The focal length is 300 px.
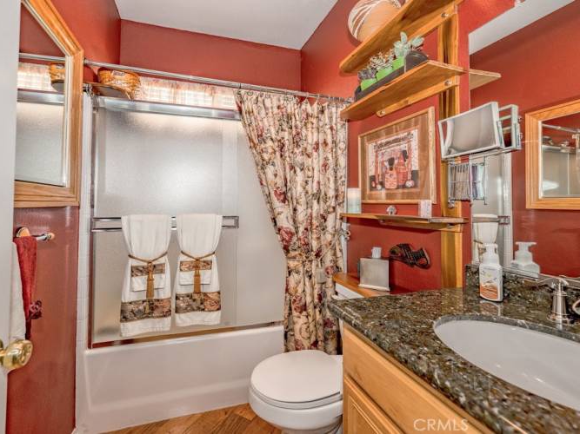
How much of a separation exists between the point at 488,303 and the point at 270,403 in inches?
36.0

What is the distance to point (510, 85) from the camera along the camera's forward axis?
94 centimetres

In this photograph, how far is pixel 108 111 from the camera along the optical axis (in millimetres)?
1784

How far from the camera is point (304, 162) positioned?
1.89 meters

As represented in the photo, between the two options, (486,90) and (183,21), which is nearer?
(486,90)

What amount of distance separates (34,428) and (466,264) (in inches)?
71.5

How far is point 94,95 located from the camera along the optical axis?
1.75 metres

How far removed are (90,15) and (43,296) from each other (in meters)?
1.47

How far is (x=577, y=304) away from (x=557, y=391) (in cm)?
22

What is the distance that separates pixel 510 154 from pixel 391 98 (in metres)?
0.68

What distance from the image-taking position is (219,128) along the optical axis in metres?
1.96

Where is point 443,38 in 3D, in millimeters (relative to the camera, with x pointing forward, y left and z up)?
(1211, -639, 740)

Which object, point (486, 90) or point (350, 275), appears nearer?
point (486, 90)

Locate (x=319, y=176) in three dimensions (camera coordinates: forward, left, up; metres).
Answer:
(1.92, -0.19, 0.26)

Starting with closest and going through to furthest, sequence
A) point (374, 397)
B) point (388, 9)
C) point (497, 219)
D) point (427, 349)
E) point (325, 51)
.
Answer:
point (427, 349) < point (374, 397) < point (497, 219) < point (388, 9) < point (325, 51)

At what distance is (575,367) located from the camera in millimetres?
637

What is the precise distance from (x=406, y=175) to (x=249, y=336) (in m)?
1.39

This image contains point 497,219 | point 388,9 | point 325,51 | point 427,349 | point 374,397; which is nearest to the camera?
point 427,349

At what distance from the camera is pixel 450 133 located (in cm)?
116

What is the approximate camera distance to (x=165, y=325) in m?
1.75

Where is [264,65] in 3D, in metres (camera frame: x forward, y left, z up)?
(2.66, 0.22, 1.35)

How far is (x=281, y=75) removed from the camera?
270 centimetres

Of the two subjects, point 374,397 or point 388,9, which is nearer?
point 374,397
